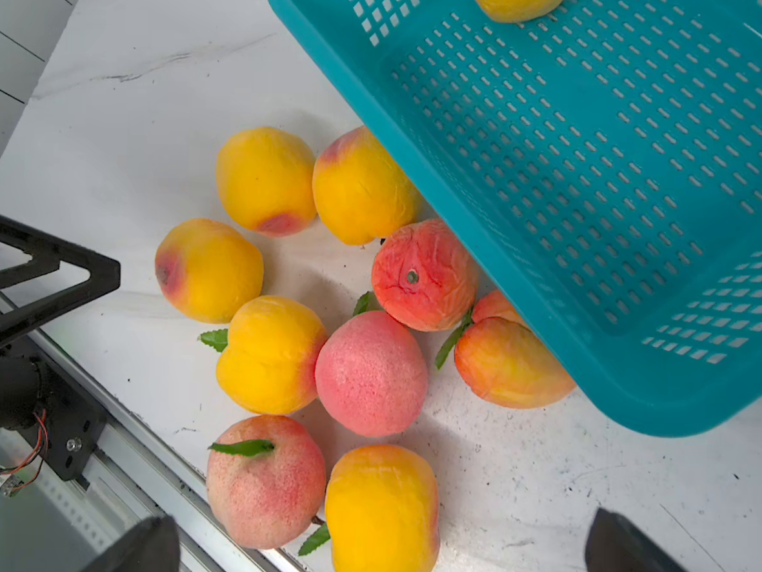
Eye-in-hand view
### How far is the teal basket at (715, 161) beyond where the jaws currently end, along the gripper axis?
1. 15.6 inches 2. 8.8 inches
2

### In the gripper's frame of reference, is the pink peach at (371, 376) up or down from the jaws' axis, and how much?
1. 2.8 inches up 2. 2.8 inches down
2

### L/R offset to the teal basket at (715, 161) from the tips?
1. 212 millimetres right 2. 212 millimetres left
1

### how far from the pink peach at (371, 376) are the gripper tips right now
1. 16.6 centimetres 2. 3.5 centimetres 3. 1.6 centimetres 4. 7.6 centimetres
1

